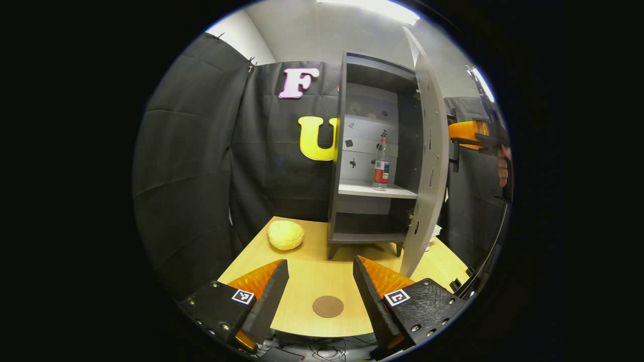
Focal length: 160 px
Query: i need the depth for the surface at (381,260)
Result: about 66.6 centimetres
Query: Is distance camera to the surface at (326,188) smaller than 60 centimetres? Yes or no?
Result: no
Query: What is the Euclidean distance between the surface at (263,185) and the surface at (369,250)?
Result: about 81.7 centimetres
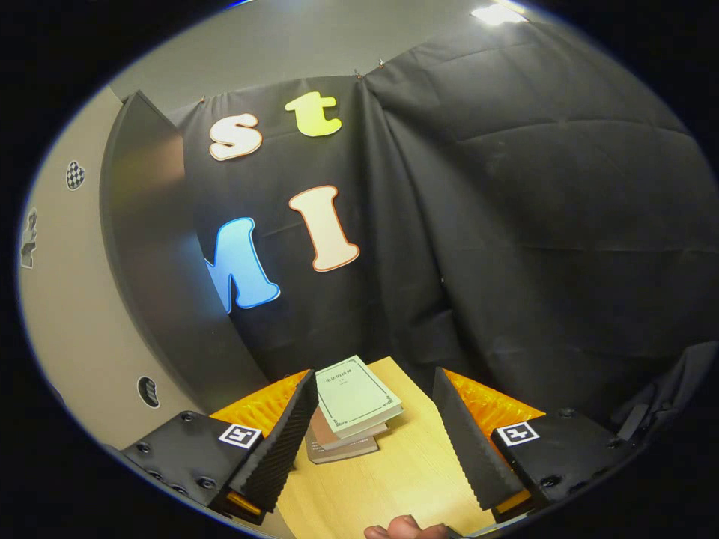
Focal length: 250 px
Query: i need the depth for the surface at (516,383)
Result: about 58.3 centimetres
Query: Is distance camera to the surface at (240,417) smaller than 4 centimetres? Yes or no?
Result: no
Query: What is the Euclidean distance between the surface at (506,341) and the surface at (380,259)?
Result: about 51.0 centimetres
